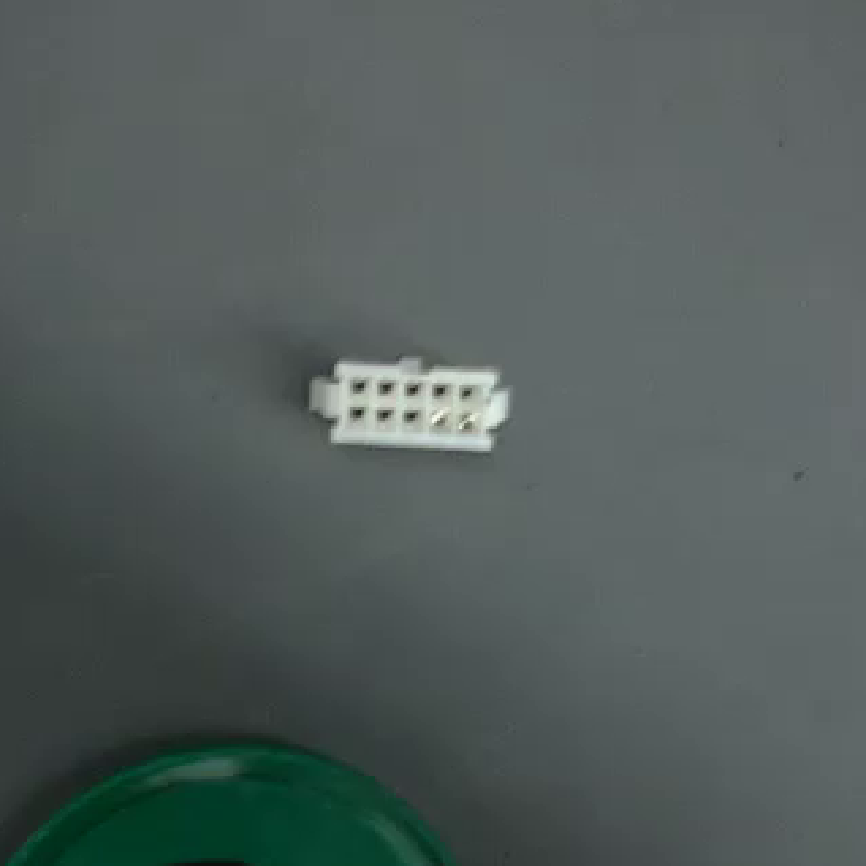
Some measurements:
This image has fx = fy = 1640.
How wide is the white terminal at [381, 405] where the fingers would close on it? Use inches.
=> 0.5 inches
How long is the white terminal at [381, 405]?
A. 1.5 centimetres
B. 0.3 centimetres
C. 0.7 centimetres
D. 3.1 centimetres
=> D
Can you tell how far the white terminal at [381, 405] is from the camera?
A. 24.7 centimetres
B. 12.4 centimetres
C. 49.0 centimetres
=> A
